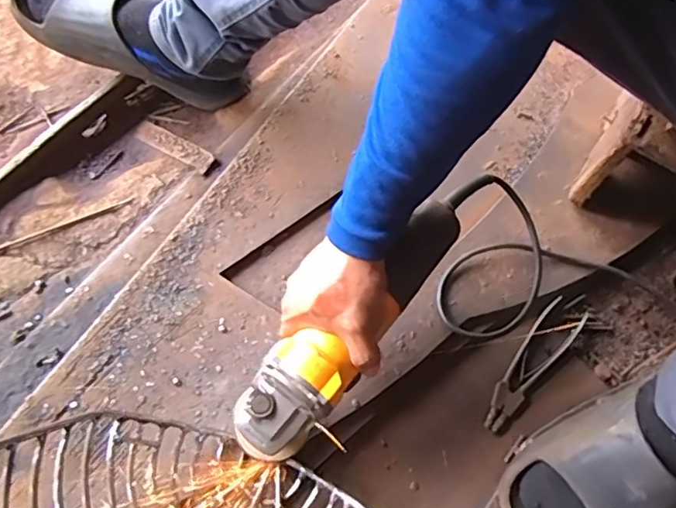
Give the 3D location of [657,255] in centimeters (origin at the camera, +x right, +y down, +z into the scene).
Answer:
(37.0, 0.1, 65.2)

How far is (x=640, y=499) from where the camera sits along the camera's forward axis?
0.47m

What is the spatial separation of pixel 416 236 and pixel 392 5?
389 millimetres

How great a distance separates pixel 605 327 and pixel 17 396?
0.60 m

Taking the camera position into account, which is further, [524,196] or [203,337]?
[524,196]

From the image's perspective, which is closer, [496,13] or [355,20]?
[496,13]

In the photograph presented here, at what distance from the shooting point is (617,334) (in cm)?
61.5

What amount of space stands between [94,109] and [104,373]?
32.8 cm

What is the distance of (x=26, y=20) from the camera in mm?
623

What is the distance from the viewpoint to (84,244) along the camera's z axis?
24.38 inches

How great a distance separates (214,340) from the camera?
558 mm

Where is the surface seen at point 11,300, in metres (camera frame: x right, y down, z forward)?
(-0.341, 0.048, 0.588)

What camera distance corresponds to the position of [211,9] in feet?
1.82

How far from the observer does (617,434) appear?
47.8cm

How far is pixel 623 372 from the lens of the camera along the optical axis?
0.59 m

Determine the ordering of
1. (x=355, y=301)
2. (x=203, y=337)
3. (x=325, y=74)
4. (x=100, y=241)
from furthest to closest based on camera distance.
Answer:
(x=325, y=74)
(x=100, y=241)
(x=203, y=337)
(x=355, y=301)

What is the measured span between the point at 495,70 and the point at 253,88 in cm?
41.7

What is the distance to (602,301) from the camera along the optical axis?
0.63 m

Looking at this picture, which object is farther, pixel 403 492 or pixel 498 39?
pixel 403 492

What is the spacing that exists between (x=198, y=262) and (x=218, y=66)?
0.711 feet

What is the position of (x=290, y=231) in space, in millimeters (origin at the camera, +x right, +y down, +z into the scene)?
(-52, -24, 619)

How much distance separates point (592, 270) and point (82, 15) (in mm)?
625

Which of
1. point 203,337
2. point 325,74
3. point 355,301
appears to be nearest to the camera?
point 355,301
